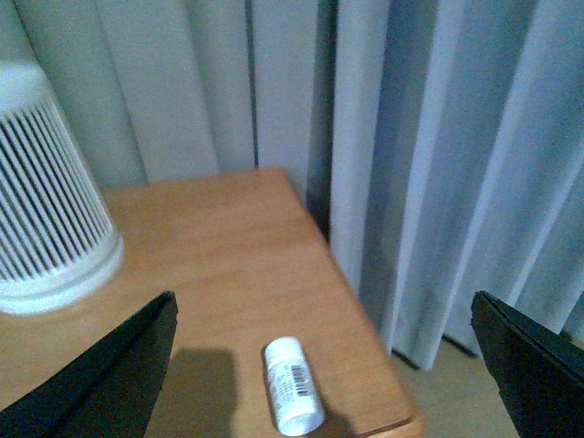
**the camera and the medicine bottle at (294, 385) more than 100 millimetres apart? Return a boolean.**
true

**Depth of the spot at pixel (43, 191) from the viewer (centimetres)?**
29.2 centimetres

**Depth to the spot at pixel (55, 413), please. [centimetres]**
6.1 centimetres

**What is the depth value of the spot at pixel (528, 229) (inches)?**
24.9 inches

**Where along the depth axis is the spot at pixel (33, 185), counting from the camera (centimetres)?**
28.6 centimetres

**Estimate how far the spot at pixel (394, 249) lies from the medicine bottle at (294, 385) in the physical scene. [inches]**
15.4 inches

